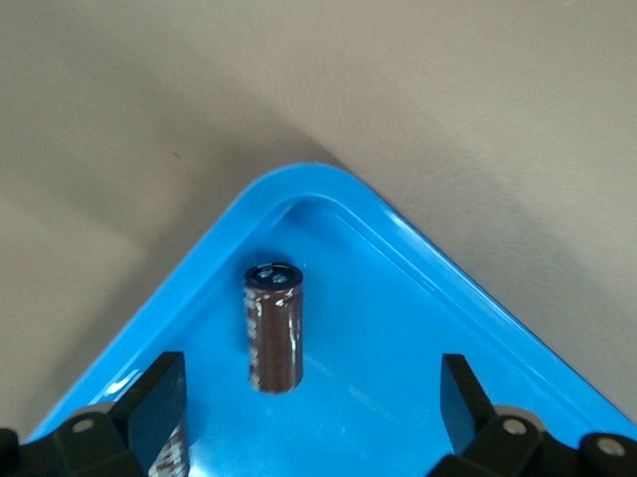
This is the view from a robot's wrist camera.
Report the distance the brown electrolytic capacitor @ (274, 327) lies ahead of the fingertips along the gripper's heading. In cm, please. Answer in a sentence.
The forward distance from the fingertips along the gripper's axis to the brown electrolytic capacitor @ (274, 327) is 4.3 centimetres.

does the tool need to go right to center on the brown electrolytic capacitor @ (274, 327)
no

